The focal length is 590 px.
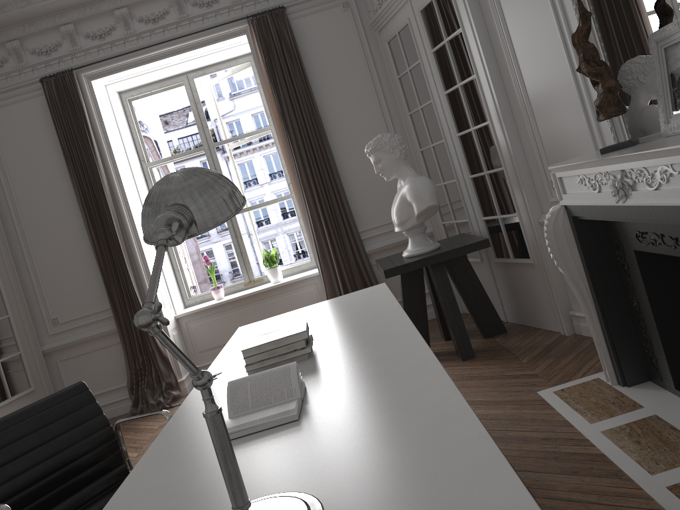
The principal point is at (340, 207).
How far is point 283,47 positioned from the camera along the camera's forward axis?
5288 mm

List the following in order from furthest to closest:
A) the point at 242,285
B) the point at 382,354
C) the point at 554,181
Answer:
the point at 242,285, the point at 554,181, the point at 382,354

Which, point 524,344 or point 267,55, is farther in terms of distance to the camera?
point 267,55

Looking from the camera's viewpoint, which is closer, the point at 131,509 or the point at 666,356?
the point at 131,509

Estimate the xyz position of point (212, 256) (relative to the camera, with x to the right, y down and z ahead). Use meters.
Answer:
(-1.92, 0.74, 8.87)

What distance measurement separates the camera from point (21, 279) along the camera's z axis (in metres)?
5.38

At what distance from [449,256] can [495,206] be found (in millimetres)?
577

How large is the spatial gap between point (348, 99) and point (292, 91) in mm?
531

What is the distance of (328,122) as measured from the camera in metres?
5.41

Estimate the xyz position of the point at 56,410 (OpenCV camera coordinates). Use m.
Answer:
(-1.00, 0.72, 2.07)

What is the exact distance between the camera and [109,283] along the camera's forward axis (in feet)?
17.3

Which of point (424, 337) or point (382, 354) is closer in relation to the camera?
point (382, 354)

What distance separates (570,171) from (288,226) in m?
6.51

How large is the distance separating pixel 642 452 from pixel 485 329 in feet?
6.70

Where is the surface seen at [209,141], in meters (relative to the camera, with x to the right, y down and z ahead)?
(-1.34, -0.68, 6.05)

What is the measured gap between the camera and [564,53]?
326 cm

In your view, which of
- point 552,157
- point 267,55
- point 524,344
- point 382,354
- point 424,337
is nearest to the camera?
point 382,354

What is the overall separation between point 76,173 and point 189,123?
3.70m

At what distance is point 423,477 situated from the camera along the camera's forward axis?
3.57 feet

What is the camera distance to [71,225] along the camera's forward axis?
538 centimetres

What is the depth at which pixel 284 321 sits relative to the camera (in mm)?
3191

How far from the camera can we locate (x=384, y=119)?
5421mm

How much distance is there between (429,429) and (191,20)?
4885 millimetres
